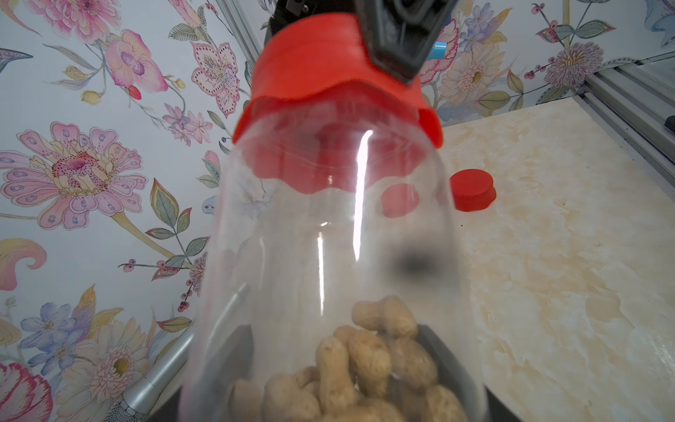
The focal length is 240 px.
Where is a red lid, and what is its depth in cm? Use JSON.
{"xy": [474, 194], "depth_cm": 36.9}
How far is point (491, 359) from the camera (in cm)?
24.5
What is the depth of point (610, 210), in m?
0.30
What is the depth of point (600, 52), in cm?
48.4
